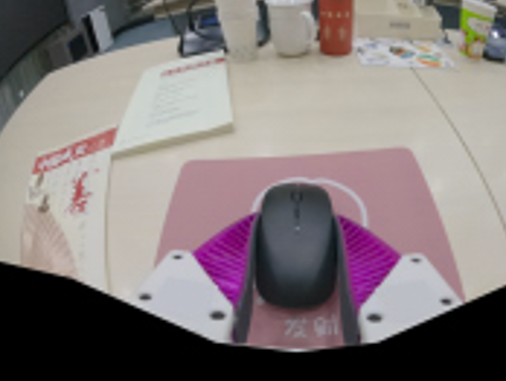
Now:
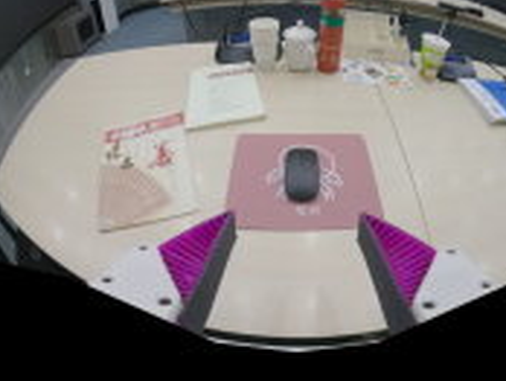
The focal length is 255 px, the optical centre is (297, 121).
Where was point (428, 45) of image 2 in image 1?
[472, 8]
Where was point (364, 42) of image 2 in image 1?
[383, 12]
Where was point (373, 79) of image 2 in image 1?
[404, 60]
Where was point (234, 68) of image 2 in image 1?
[198, 60]
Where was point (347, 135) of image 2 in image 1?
[383, 151]
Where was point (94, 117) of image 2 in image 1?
[37, 139]
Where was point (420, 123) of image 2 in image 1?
[487, 120]
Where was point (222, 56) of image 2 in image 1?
[186, 47]
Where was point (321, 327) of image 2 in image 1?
out of view
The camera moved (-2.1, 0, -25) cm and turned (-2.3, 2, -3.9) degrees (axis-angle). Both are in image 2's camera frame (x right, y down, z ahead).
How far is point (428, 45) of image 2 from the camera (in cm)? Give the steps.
Same point in image 1: (472, 8)
Lens distortion: too large to triangulate
Depth by eye ≈ 63.4 cm
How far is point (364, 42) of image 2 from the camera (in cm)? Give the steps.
Same point in image 1: (383, 12)
Lens distortion: too large to triangulate
Depth by eye ≈ 78.6 cm
